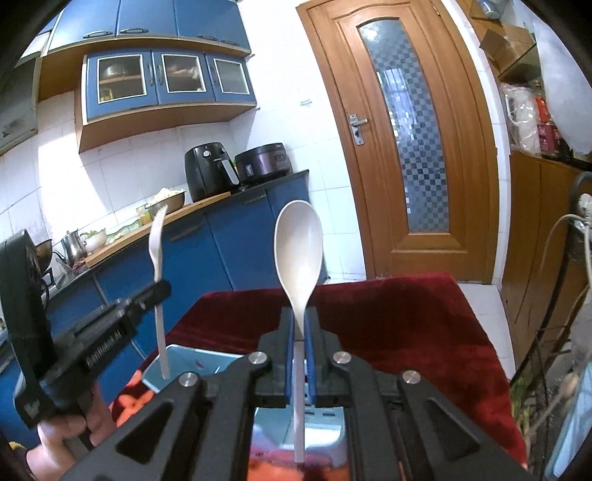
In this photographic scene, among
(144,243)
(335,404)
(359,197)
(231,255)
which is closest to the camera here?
(335,404)

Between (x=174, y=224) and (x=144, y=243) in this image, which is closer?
(x=144, y=243)

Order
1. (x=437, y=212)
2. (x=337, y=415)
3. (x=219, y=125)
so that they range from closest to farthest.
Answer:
1. (x=337, y=415)
2. (x=437, y=212)
3. (x=219, y=125)

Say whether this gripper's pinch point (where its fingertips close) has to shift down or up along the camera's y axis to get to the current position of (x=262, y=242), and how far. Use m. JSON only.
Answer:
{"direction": "up", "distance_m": 0.105}

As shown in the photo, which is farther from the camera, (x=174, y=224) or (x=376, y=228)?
(x=376, y=228)

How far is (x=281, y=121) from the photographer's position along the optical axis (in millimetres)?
1264

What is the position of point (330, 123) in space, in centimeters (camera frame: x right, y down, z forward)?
(19.7, -76.6, 113.3)

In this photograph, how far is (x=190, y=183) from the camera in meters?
1.038

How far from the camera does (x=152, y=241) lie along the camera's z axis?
0.611ft

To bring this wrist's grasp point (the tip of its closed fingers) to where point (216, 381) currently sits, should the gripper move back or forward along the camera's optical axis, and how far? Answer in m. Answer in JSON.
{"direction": "back", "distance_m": 0.060}

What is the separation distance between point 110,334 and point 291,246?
12.1cm

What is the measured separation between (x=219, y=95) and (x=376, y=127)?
0.894 m

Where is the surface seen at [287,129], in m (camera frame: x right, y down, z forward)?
(-0.059, -0.804, 1.271)

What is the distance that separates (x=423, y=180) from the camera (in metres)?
1.033

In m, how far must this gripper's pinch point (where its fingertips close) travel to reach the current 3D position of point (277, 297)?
0.334

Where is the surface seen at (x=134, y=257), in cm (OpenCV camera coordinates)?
(-49.5, 0.3, 56.3)

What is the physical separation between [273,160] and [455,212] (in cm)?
106.1

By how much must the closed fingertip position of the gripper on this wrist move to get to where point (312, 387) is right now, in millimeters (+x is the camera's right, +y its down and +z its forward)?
(4, 9, -60)

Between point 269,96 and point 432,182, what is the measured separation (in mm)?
1123

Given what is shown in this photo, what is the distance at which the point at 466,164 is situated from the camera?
0.850 m

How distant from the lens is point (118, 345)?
9.6 cm

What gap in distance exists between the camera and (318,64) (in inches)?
37.49

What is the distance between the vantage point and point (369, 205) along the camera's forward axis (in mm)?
1257

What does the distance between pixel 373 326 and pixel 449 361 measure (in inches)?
5.02

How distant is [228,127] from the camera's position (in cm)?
143.9

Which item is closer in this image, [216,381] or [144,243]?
[216,381]

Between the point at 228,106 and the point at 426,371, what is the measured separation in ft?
4.833
